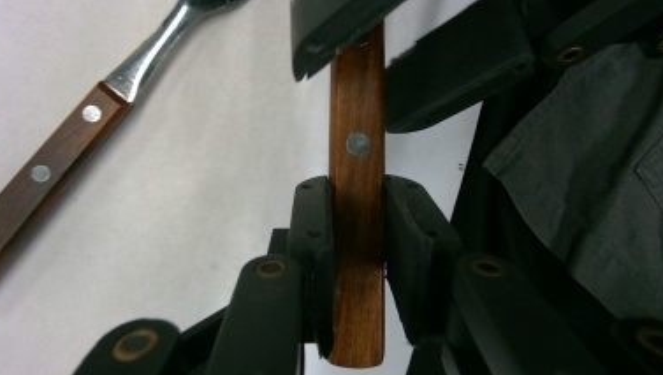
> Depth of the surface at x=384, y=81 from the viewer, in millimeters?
89
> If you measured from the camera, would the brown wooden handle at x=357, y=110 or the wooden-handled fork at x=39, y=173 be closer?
brown wooden handle
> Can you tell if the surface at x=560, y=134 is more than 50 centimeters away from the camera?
No.
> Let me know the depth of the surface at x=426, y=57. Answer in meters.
0.107
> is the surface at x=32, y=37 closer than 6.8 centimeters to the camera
No.
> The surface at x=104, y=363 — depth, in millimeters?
49
